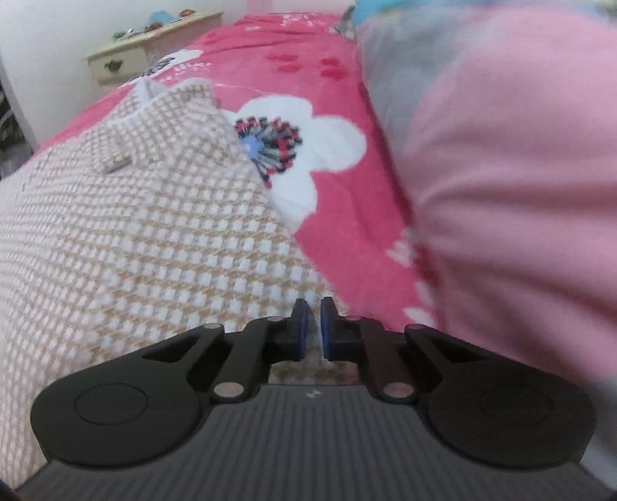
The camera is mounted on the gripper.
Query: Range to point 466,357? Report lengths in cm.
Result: 7.1 centimeters.
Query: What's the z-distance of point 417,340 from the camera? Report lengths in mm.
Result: 81 millimeters.
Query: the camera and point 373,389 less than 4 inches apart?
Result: Yes.
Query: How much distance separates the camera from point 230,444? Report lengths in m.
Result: 0.044 meters.
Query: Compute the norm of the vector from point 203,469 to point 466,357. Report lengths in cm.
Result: 7.2 centimeters.
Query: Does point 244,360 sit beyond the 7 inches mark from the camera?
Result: No.
